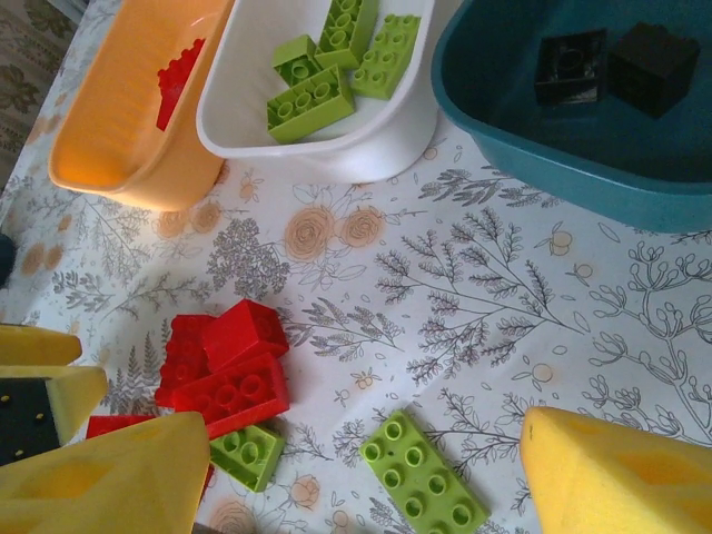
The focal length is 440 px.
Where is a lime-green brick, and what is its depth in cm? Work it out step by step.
Pixel: (319, 100)
Opposite edges: (268, 126), (349, 86)
Span in the image = sqrt((349 - 268)^2 + (126 - 86)^2) = 90 px
Actual span ≈ 6.6 cm
Depth = focal length * actual span / span in the image = 440 * 6.6 / 90 = 32.3 cm
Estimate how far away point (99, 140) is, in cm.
41.0
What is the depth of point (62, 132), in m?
0.386
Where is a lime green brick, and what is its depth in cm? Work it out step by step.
Pixel: (246, 453)
Opposite edges: (232, 476), (257, 426)
Span in the image = sqrt((257 - 232)^2 + (476 - 426)^2) = 56 px
Actual span ≈ 3.2 cm
Depth = focal length * actual span / span in the image = 440 * 3.2 / 56 = 25.1 cm
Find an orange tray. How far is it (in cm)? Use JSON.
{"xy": [112, 152], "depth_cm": 42.1}
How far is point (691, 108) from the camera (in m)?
0.214
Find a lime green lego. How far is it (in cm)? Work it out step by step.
Pixel: (431, 495)
Opposite edges: (396, 503), (445, 462)
Span in the image = sqrt((445 - 396)^2 + (503 - 462)^2) = 64 px
Actual span ≈ 3.2 cm
Depth = focal length * actual span / span in the image = 440 * 3.2 / 64 = 22.0 cm
